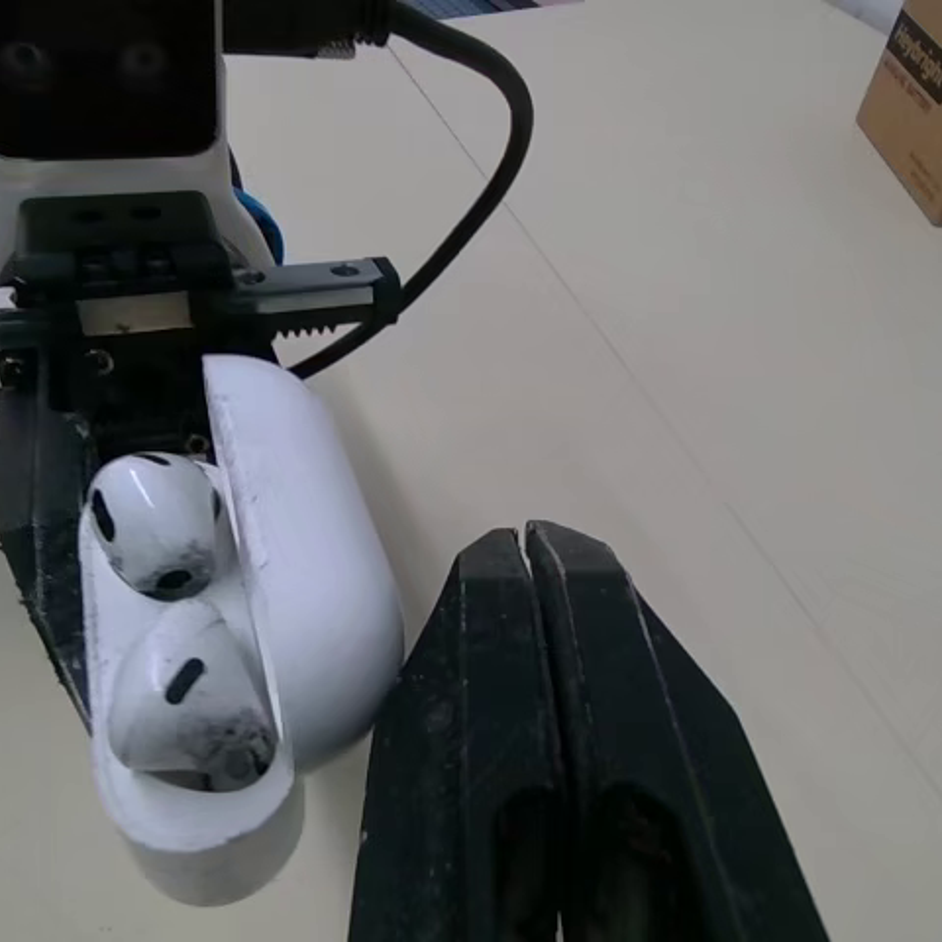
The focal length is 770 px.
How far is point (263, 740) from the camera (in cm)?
7.1
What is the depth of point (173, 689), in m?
0.069
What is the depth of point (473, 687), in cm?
6.4
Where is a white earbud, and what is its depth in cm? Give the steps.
Location: (191, 711)
Opposite edges: (180, 769), (220, 617)
Apparent span = √((220 - 180)² + (769 - 617)²) = 157 px
Actual span ≈ 1.4 cm
Distance = focal length · actual span / apparent span = 770 · 1.4 / 157 = 6.9 cm
